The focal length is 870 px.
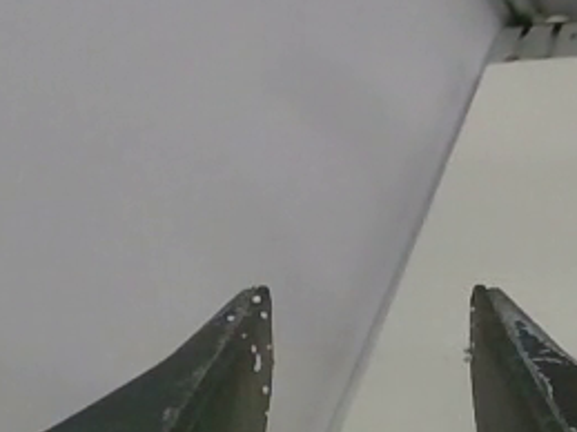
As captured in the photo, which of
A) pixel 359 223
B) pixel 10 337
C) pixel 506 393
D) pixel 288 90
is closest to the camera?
pixel 506 393

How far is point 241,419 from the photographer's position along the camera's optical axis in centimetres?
12.1

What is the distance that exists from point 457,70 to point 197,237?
11.71 inches

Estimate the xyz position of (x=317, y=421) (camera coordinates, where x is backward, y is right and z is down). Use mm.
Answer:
(-587, 20, 138)

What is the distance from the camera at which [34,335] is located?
437mm

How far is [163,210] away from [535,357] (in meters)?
0.395

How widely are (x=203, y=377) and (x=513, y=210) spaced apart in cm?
52.0

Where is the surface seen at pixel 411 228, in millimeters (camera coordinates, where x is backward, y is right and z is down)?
(-647, 92, 9)

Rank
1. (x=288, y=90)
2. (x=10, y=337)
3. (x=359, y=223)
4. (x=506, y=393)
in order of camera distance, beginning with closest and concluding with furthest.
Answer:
(x=506, y=393) → (x=10, y=337) → (x=288, y=90) → (x=359, y=223)

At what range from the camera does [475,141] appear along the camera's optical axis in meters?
0.658

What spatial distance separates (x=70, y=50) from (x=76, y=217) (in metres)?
0.083

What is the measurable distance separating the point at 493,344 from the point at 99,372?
14.60 inches

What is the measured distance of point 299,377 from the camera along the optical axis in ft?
1.895

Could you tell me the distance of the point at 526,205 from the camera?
59.2cm

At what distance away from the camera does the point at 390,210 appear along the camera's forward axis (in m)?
0.641

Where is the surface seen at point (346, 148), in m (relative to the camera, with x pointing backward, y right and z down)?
(-0.602, 0.041, -0.047)

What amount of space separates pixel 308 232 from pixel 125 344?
0.152 meters

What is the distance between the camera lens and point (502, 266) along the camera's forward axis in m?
0.575

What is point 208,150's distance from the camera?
511 mm

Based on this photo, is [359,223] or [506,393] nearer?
[506,393]

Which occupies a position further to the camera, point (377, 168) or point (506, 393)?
point (377, 168)

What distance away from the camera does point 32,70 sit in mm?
429

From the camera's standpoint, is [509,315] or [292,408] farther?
[292,408]
